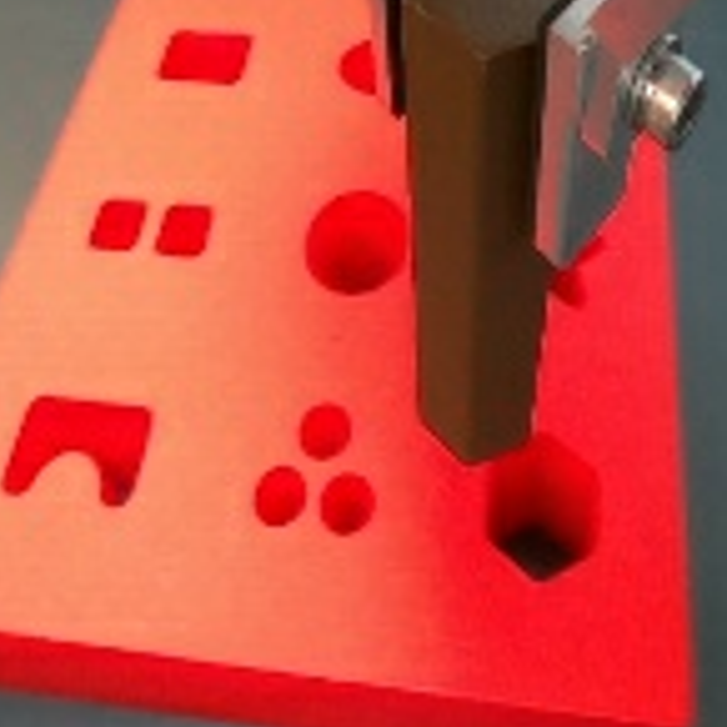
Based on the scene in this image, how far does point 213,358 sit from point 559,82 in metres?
0.168

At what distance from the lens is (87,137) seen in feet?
1.013

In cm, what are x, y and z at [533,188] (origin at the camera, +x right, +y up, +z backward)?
(3.0, 2.3, -13.4)

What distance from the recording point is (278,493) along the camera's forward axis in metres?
0.245

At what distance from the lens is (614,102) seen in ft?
0.353

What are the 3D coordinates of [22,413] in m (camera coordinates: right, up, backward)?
(-0.106, -0.011, -0.258)

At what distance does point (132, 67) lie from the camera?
0.323 meters

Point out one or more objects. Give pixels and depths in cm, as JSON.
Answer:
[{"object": "red block", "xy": [127, 363], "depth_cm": 26.2}]

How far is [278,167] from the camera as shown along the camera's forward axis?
292 mm

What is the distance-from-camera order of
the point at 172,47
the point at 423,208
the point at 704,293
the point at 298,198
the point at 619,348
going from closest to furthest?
the point at 423,208 → the point at 619,348 → the point at 298,198 → the point at 704,293 → the point at 172,47

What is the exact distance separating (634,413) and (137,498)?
15.0cm

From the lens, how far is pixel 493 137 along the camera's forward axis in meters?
0.125

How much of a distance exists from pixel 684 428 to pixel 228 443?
16.6cm

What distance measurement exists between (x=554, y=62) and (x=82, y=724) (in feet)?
0.747

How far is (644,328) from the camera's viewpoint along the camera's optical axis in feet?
0.810

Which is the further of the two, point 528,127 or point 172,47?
point 172,47

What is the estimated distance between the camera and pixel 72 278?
28.0 centimetres

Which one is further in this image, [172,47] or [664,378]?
[172,47]
